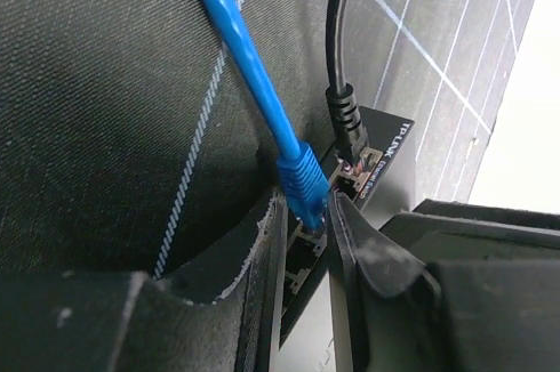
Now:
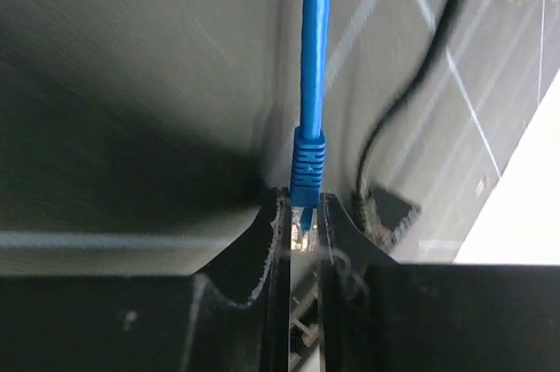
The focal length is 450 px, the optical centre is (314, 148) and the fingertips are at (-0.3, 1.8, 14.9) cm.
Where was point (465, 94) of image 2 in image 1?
[427, 55]
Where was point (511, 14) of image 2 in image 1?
out of view
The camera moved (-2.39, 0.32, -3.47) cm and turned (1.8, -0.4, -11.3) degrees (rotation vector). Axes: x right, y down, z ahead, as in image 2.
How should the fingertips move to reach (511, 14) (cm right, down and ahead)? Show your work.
Match in image 1: out of view, so can't triangulate
Depth: about 28.4 cm
Right of the camera: about 12.6 cm
Down from the camera: about -8.6 cm
From the fingertips = (right, down, depth) - fingertips = (12.6, -8.6, 28.4) - (-0.3, 1.8, 14.9) = (12.9, -10.4, 13.5) cm
Between the fingers? no
